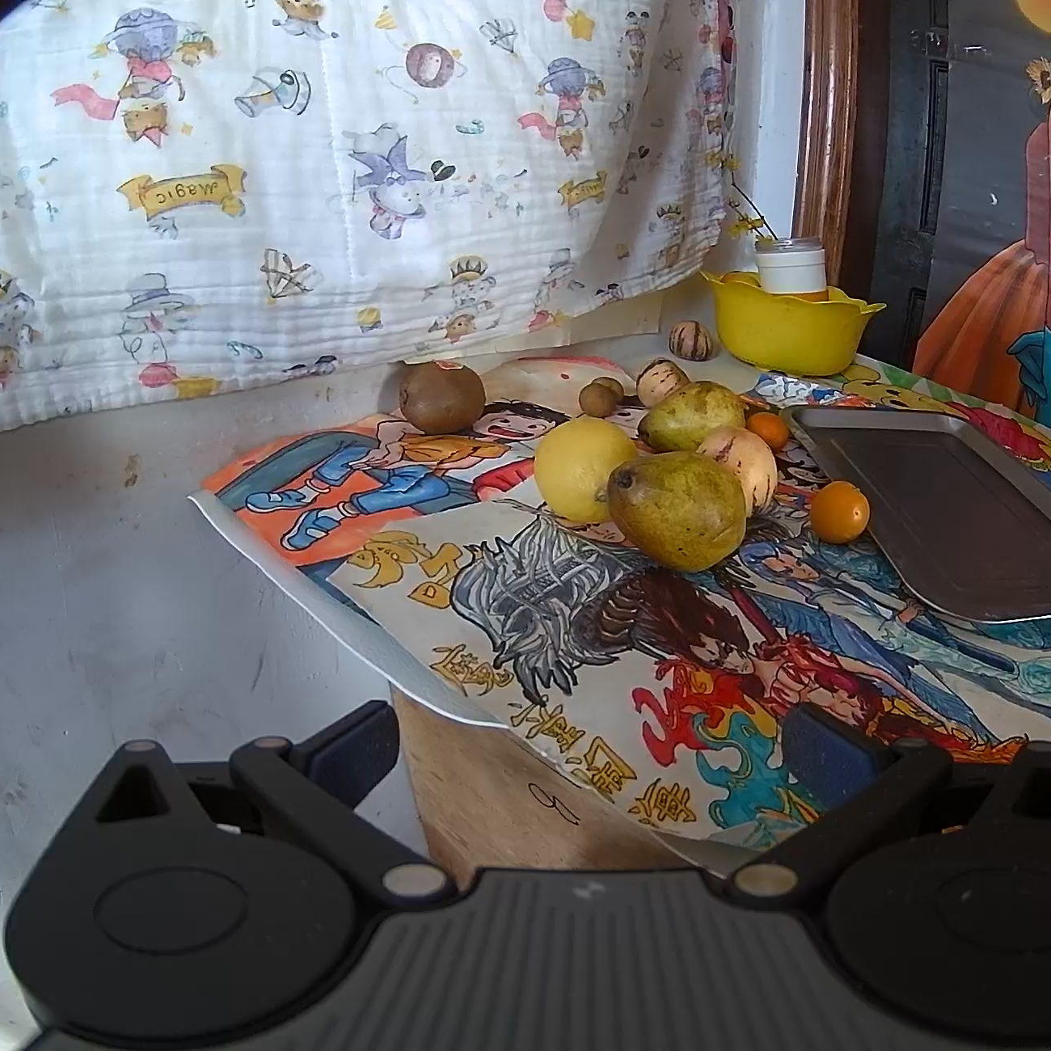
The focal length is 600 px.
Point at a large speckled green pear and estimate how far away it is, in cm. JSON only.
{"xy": [677, 508], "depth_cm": 25.2}
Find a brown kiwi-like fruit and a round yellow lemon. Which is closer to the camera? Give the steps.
Brown kiwi-like fruit: at (441, 397), depth ≈ 39.2 cm
Round yellow lemon: at (580, 469), depth ≈ 28.9 cm
Comparison: 28.9 < 39.2
Closer: round yellow lemon
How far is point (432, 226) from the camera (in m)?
0.327
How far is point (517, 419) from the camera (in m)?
0.454
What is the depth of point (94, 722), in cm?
30.2
